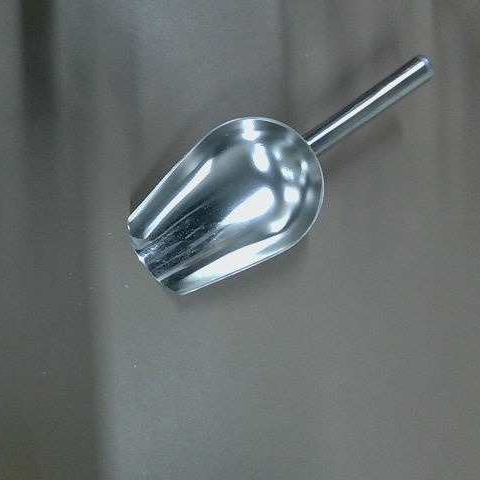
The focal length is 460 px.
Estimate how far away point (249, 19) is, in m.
0.356
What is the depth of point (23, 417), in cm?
36.6
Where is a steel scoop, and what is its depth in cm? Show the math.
Location: (224, 205)
Opposite edges: (261, 117), (315, 219)
Apparent size = √((315 - 261)² + (219 - 117)²) = 115 px
True size ≈ 8.0 cm
Distance from the camera = focal length × true size / apparent size = 460 × 8.0 / 115 = 32.0 cm
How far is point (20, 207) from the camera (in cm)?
35.6
